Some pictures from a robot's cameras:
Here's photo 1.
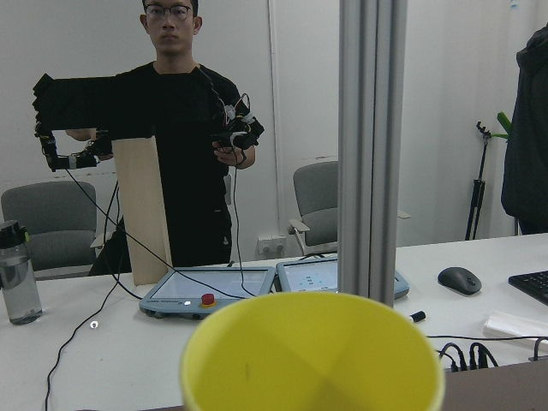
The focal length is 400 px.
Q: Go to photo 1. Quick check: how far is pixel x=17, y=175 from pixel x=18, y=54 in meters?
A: 0.64 m
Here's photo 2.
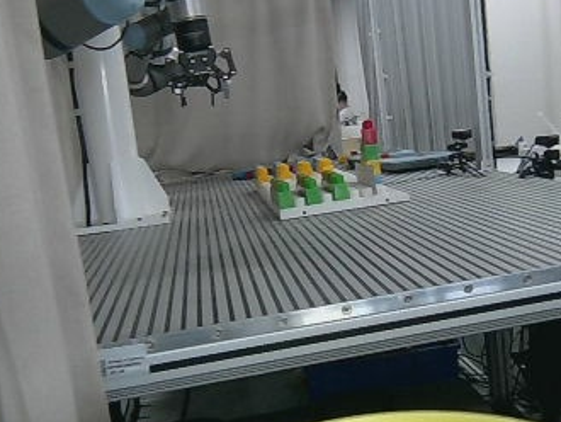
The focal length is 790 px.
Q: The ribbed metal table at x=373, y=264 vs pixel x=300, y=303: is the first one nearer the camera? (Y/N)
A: N
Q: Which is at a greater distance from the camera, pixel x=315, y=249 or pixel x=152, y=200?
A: pixel x=152, y=200
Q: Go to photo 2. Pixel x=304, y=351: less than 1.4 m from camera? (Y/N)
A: Y
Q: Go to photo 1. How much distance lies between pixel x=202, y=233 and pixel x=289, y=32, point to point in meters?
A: 1.44 m
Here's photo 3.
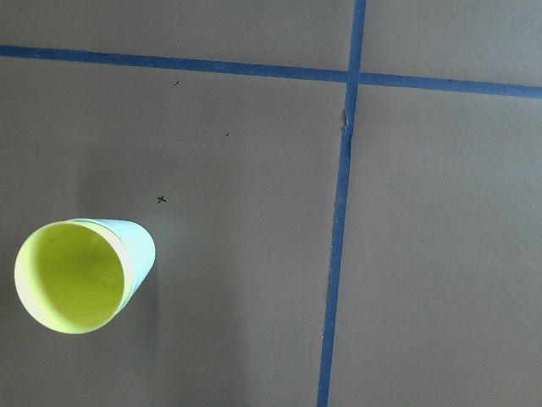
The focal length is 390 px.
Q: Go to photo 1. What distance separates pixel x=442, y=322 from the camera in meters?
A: 0.85 m
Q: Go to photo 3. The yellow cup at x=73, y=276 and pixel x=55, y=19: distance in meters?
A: 0.23 m
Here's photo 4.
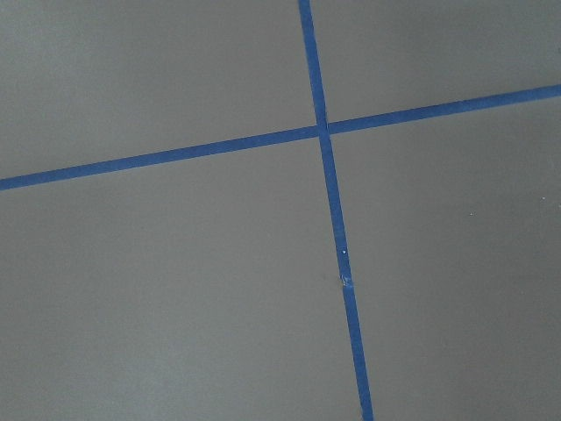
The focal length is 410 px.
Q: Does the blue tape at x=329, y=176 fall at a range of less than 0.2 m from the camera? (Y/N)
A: N
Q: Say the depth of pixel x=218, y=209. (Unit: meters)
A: 0.37 m
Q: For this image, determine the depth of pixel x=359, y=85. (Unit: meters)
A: 0.35 m
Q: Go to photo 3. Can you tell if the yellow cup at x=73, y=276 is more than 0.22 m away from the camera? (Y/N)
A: Y
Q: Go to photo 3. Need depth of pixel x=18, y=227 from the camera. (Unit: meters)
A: 0.36 m
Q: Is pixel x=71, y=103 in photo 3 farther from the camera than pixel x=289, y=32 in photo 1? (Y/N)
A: N
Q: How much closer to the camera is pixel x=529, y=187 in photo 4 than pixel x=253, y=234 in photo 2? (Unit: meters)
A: 1.27 m
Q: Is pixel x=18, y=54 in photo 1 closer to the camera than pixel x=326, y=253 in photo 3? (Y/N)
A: N
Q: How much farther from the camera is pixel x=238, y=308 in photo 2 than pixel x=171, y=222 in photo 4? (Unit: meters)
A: 0.65 m
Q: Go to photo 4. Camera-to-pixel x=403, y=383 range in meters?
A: 0.37 m
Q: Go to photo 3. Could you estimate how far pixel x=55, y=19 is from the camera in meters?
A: 0.35 m
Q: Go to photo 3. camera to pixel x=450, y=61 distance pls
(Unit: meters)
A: 0.35 m
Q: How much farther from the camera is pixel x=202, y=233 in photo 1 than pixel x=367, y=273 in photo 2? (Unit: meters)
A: 0.32 m
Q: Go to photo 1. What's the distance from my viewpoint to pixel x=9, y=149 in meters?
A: 2.17 m
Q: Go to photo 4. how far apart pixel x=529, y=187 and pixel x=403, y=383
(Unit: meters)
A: 0.20 m
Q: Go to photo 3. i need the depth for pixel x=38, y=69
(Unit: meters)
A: 0.35 m
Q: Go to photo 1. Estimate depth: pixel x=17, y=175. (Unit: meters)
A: 2.20 m
